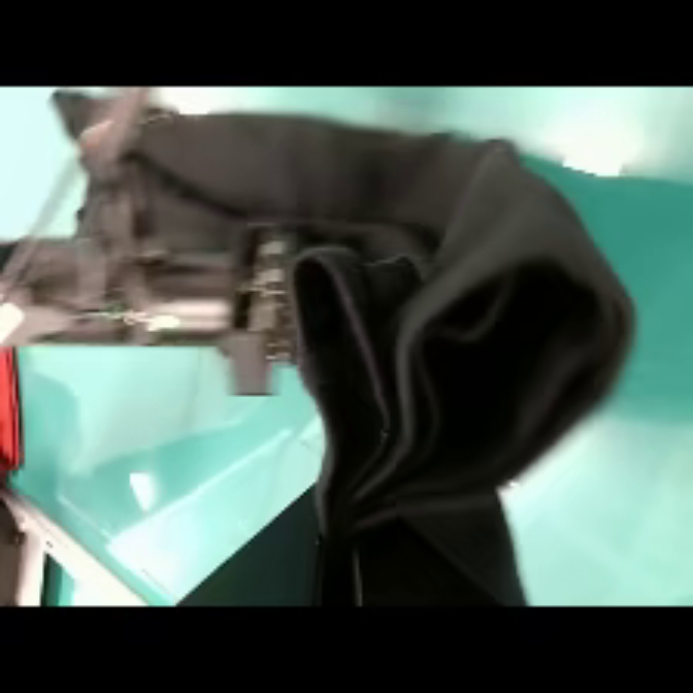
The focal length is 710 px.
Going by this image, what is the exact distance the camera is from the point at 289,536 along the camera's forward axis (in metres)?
0.131

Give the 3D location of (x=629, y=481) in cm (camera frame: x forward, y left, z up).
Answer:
(38.1, -17.6, -5.2)

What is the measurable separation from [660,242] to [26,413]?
0.637 metres

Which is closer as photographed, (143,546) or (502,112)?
(502,112)

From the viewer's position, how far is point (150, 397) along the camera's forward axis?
0.627 m

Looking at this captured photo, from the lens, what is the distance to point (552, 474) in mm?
404

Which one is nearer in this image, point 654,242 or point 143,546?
point 654,242

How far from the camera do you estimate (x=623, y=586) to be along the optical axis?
0.396 m

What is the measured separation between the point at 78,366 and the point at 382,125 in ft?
1.297

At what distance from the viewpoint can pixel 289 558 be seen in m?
0.121

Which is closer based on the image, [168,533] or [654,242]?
[654,242]

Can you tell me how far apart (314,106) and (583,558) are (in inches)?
12.67

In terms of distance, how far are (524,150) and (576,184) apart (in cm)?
3.4

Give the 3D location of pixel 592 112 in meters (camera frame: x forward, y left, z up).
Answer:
(0.356, -0.146, 0.136)

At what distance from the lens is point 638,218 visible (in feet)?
1.147

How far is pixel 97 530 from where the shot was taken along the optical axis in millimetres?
719

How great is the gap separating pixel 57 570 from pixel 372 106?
59.2 cm

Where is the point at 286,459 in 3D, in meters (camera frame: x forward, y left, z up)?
(0.535, 0.011, -0.056)

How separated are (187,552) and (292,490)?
153 mm

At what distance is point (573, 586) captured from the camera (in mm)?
412

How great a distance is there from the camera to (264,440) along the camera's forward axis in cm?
54.6
